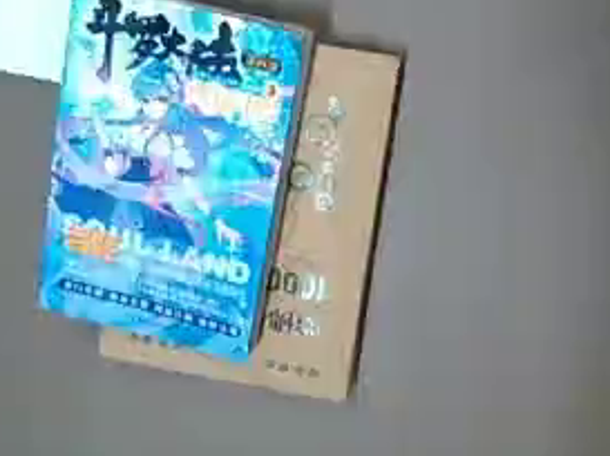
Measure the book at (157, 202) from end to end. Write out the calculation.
True size: about 21.4 cm
Endpoints: (133, 332), (196, 2)
Size in pixels = sqrt((196 - 133)^2 + (332 - 2)^2) = 336 px
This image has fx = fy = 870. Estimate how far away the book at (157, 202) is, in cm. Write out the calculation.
Distance from the camera = focal length * true size / size in pixels = 870 * 21.4 / 336 = 55.4 cm
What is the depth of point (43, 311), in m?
0.597
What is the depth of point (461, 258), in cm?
56.7
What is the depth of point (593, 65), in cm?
53.1
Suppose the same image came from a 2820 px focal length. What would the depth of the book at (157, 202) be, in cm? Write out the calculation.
Distance from the camera = focal length * true size / size in pixels = 2820 * 21.4 / 336 = 179.6 cm
